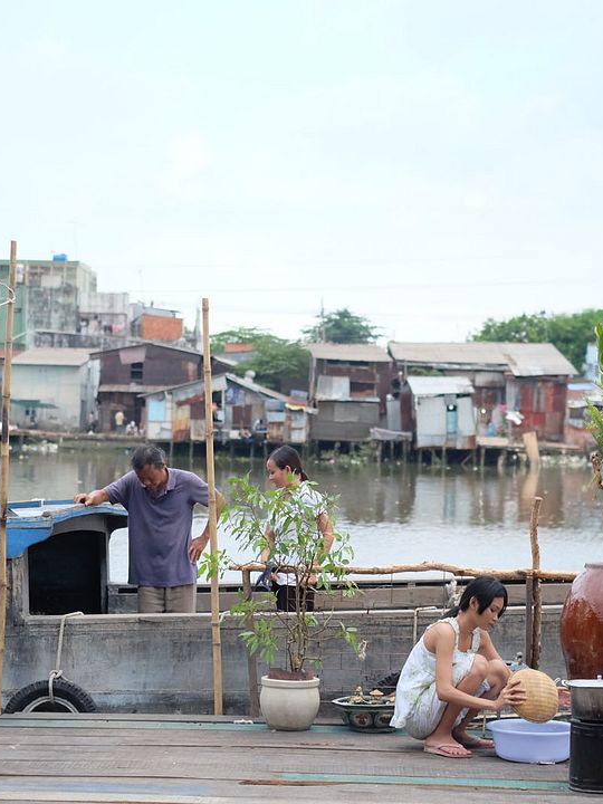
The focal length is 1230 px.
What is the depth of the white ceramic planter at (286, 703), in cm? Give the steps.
Opposite edges: (259, 703), (320, 703)
True span ~ 31.3 cm
Span in the image = 320 - 259 = 61 px
Depth = focal length * true span / span in the image = 1230 * 31.3 / 61 = 631.1 cm
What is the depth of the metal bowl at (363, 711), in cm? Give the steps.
Opposite edges: (333, 704), (393, 704)
True span ~ 30.8 cm
Span in the image = 393 - 333 = 60 px
Depth = focal length * true span / span in the image = 1230 * 30.8 / 60 = 631.4 cm
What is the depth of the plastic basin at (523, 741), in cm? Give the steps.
Opposite edges: (487, 729), (570, 733)
True span ~ 38.3 cm
Span in the image = sqrt((570 - 487)**2 + (733 - 729)**2) = 83 px
Depth = focal length * true span / span in the image = 1230 * 38.3 / 83 = 567.6 cm
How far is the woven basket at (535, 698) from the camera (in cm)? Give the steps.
Opposite edges: (532, 668), (532, 722)
True span ~ 25.2 cm
Span in the image = 722 - 668 = 54 px
Depth = focal length * true span / span in the image = 1230 * 25.2 / 54 = 574.0 cm
